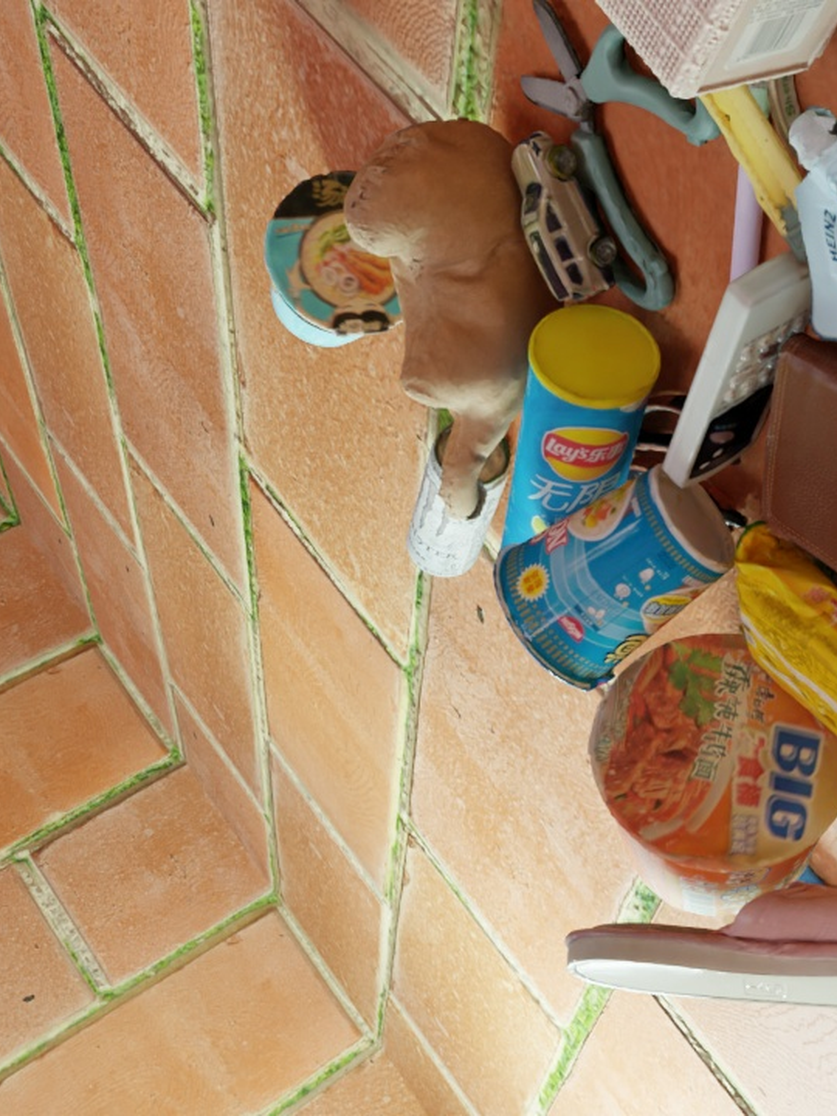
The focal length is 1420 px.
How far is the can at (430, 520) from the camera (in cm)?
105.0
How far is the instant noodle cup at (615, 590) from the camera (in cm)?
79.1
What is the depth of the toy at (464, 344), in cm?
81.1
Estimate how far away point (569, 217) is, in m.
0.742
